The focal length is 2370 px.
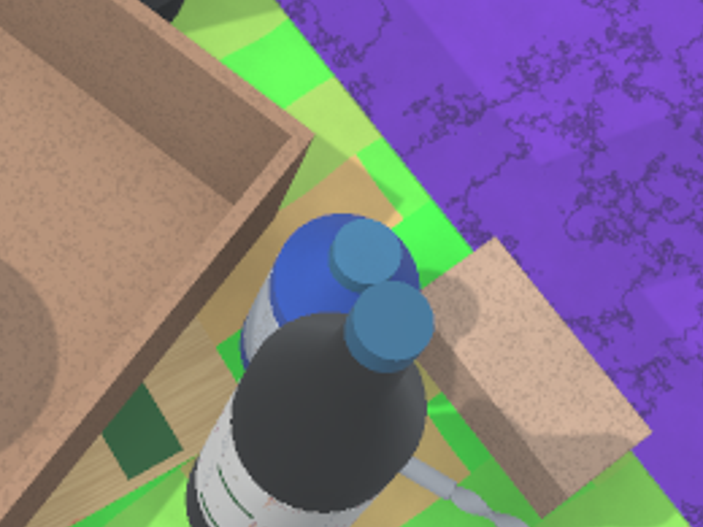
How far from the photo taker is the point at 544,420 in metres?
1.132

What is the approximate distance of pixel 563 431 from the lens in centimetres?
113.2

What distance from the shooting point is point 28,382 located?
1.137 metres

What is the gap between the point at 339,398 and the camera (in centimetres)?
91.5

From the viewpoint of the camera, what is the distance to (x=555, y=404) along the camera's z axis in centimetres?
113.6

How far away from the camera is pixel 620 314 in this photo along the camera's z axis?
2240 millimetres

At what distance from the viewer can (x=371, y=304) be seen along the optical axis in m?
0.864
